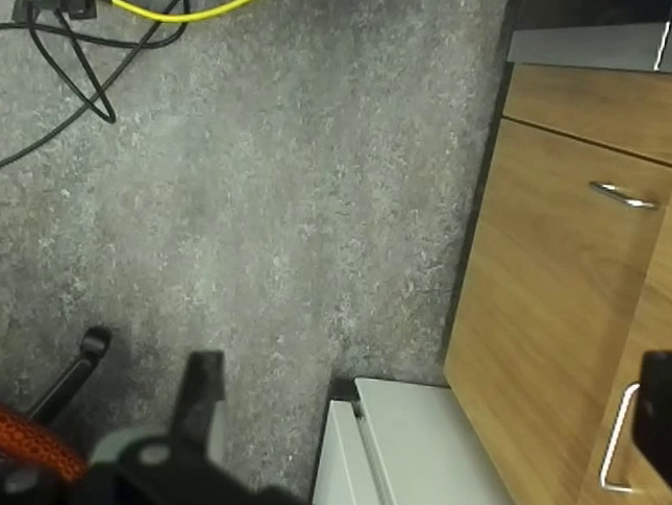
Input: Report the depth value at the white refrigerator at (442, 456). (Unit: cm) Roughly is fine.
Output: 121 centimetres from the camera.
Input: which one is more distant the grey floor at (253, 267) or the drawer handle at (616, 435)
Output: The grey floor sits farther back.
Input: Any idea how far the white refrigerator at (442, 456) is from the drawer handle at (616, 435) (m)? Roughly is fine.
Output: Somewhere around 0.52 metres.
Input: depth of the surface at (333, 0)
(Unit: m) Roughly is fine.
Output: It's roughly 1.31 metres from the lens.
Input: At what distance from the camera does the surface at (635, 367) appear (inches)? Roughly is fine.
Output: The surface at (635, 367) sits about 29 inches away.
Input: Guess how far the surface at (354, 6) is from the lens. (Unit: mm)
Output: 1312 millimetres or so.
